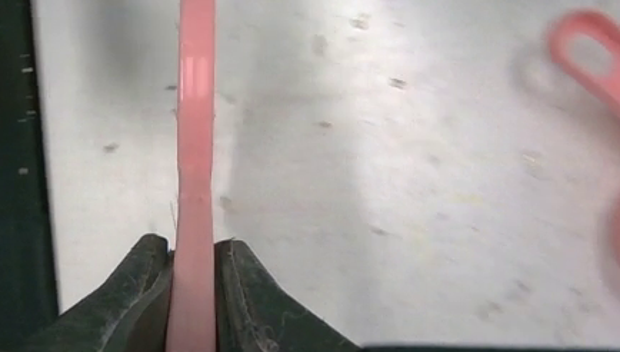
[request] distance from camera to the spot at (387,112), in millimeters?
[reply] The camera is 331 millimeters from the spot at (387,112).
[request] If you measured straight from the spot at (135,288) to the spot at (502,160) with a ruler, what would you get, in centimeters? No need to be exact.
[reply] Approximately 26 centimeters.
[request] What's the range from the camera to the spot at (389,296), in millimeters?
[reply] Maybe 327 millimeters.
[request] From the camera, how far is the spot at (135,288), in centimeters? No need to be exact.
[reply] I'd say 10 centimeters.
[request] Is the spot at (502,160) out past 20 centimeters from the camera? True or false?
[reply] True.
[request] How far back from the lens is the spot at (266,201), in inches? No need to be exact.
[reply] Approximately 13 inches.
